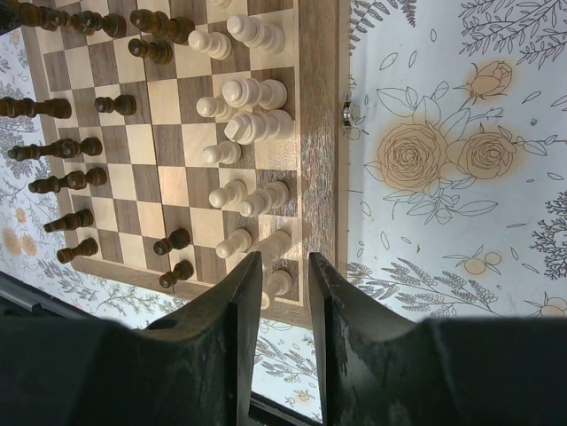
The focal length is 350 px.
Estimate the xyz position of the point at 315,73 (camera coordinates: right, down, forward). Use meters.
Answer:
(0.017, -0.082, 0.199)

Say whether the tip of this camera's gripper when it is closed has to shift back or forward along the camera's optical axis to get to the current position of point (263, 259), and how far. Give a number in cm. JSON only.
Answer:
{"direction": "forward", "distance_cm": 6.6}

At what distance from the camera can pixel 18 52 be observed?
34.8 cm

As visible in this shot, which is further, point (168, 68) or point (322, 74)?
point (168, 68)

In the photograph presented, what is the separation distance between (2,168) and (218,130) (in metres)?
0.35

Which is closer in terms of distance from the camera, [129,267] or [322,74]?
[322,74]

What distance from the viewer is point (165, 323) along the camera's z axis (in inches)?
2.93

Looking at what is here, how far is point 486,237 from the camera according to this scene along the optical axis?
0.20 metres

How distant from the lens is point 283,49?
8.01 inches

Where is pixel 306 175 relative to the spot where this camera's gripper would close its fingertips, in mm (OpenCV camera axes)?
(14, -45, 69)

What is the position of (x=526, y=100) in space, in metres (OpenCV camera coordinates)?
(0.126, -0.061, 0.180)

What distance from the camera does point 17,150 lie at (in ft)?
0.89

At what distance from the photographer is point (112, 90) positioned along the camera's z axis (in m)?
0.27

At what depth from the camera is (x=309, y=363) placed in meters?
0.29

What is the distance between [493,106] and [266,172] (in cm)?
13.7

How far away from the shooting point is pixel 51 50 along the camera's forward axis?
0.947ft

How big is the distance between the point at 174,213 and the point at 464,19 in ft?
0.75

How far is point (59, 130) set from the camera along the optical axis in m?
0.31

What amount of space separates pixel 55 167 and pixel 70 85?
8.4 cm

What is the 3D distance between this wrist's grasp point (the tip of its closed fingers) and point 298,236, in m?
0.08

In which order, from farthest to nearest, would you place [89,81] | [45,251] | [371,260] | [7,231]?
[7,231] > [45,251] > [89,81] > [371,260]

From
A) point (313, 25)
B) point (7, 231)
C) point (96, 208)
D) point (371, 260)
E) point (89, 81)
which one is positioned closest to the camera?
point (313, 25)

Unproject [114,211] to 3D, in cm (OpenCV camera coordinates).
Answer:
(-15.3, -0.4, 30.6)

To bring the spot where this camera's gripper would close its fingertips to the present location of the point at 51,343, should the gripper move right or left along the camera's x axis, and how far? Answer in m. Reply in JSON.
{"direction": "left", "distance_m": 0.021}

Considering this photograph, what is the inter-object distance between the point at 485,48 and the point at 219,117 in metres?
0.16

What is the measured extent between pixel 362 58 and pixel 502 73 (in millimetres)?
76
